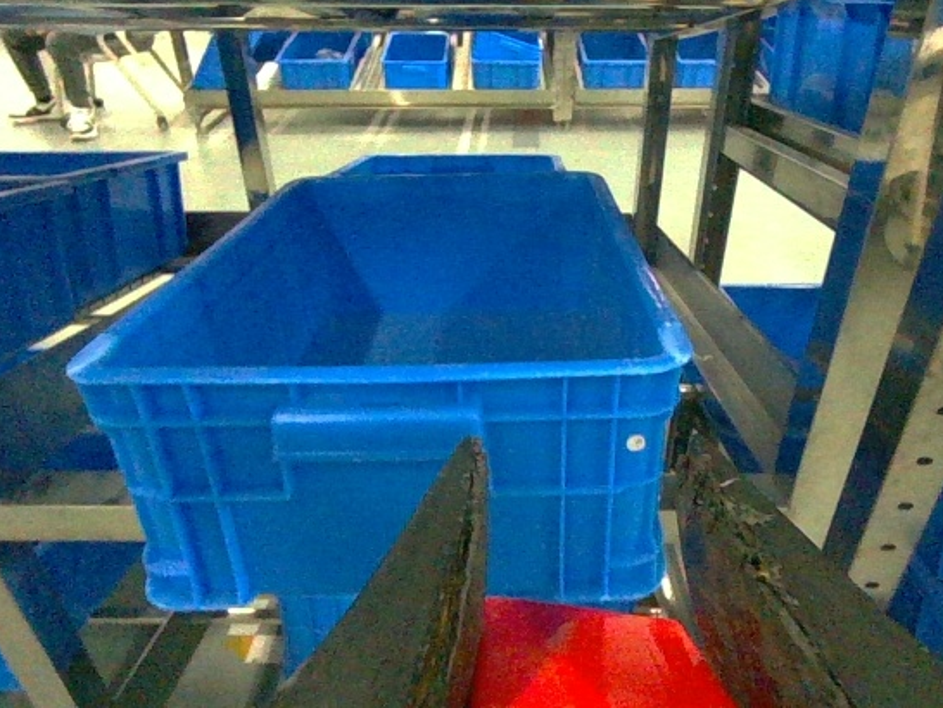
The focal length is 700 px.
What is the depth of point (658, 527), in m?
0.420
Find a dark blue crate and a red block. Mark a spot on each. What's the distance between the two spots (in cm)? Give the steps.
Dark blue crate: at (392, 347), depth ≈ 72.2 cm
Red block: at (589, 658), depth ≈ 7.8 cm
Gap across the image ≈ 14.1 cm
Depth gap = 72.2 - 7.8 = 64.4 cm
Total distance = √(gap across the image² + depth gap²) = √(14.1² + 64.4²) = 65.9 cm
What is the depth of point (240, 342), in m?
0.545
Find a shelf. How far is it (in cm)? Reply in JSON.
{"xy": [857, 347], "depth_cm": 44.6}
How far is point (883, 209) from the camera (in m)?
0.406
